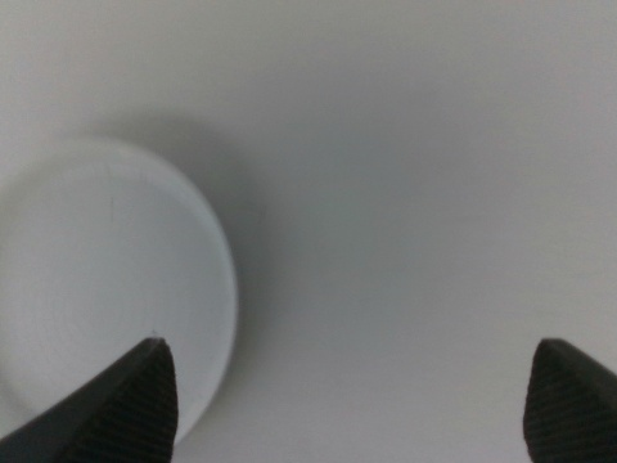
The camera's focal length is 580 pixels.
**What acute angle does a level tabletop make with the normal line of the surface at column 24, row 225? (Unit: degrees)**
About 82°

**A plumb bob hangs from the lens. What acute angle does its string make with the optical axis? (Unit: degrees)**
About 17°

